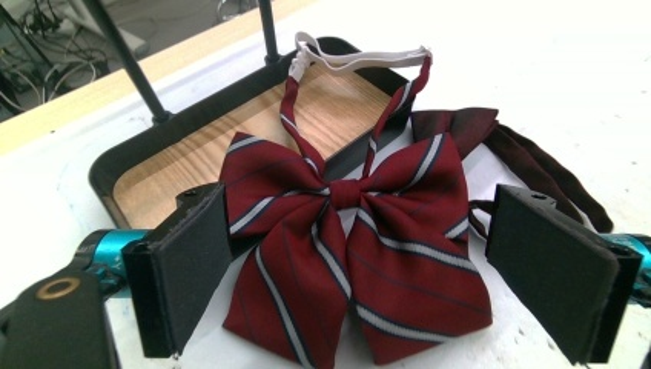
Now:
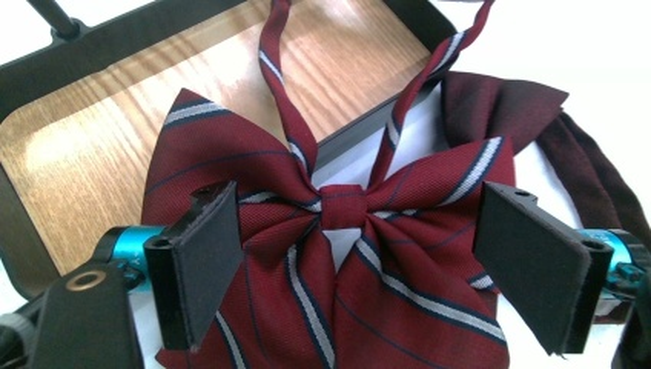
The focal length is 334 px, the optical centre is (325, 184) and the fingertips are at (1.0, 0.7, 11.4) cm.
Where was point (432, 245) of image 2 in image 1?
[412, 210]
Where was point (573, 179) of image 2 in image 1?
[522, 169]
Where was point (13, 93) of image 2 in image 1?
[124, 161]
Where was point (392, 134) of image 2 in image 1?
[372, 145]
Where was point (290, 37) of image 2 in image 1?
[301, 106]
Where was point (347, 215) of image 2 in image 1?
[347, 195]
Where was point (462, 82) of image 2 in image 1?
[424, 116]
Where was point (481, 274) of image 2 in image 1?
[450, 228]
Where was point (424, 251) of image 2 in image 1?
[407, 215]
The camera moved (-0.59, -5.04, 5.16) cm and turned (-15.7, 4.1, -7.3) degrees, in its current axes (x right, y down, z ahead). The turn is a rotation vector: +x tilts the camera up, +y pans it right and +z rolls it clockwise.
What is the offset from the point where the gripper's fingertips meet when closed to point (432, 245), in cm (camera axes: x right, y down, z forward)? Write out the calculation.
Match in image 1: (412, 210)
Lens distortion: small
Corrected for the turn = (412, 210) rotated by (15.7, -4.1, 7.3) degrees = (390, 128)
Disparity in y = 128 - 245 = -117 px
Pixels from centre = 128 - 184 = -56 px
Depth = (focal length * move down - pixels from centre * move ahead) / disparity = (334 * (-5.04) - (-56) * 5.16) / (-117) = (-1683.36 - (-288.96)) / (-117) = -1394.4 / (-117) = 11.9 cm
Right of the camera = (x - centre x) * depth / focal length = (432 - 325) * 11.9 / 334 = 3.8 cm
Down from the camera = (y - centre y) * depth / focal length = (245 - 184) * 11.9 / 334 = 2.2 cm
From the fingertips = (right, down, depth) - fingertips = (3.8, 2.2, 11.9) - (1.0, 0.7, 11.4) = (2.8, 1.5, 0.5) cm
Between the fingers? maybe
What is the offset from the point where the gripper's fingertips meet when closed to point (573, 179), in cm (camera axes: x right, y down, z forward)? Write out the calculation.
Match in image 1: (522, 169)
Lens distortion: small
Corrected for the turn = (522, 169) rotated by (15.7, -4.1, 7.3) degrees = (504, 101)
Disparity in y = 101 - 179 = -78 px
Pixels from centre = 101 - 184 = -83 px
Depth = (focal length * move down - pixels from centre * move ahead) / disparity = (334 * (-5.04) - (-83) * 5.16) / (-78) = (-1683.36 - (-428.28)) / (-78) = -1255.08 / (-78) = 16.1 cm
Right of the camera = (x - centre x) * depth / focal length = (573 - 325) * 16.1 / 334 = 12.0 cm
Down from the camera = (y - centre y) * depth / focal length = (179 - 184) * 16.1 / 334 = -0.2 cm
From the fingertips = (right, down, depth) - fingertips = (12.0, -0.2, 16.1) - (1.0, 0.7, 11.4) = (11.0, -0.9, 4.7) cm
Between the fingers? no
